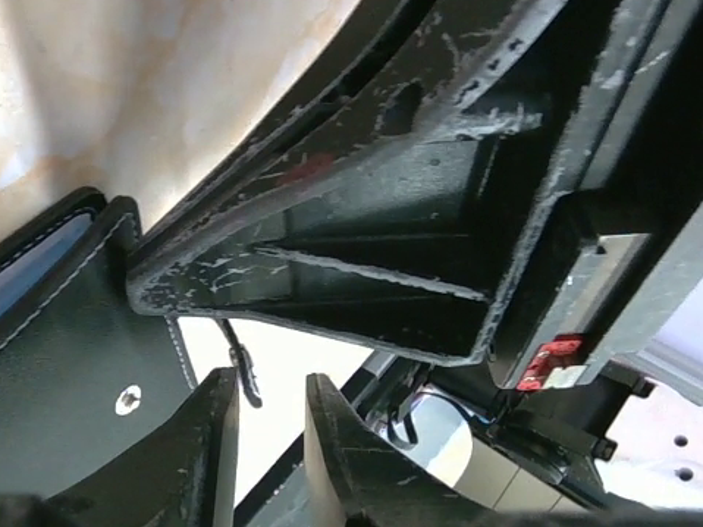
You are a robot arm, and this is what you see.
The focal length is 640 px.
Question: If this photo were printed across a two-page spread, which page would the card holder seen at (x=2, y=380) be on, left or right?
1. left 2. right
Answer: 1. left

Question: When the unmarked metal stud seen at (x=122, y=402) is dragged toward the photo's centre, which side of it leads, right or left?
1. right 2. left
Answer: 1. right

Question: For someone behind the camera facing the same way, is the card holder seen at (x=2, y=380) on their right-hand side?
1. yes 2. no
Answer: 2. no

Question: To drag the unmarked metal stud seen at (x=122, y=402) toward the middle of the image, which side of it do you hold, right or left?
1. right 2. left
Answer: 1. right

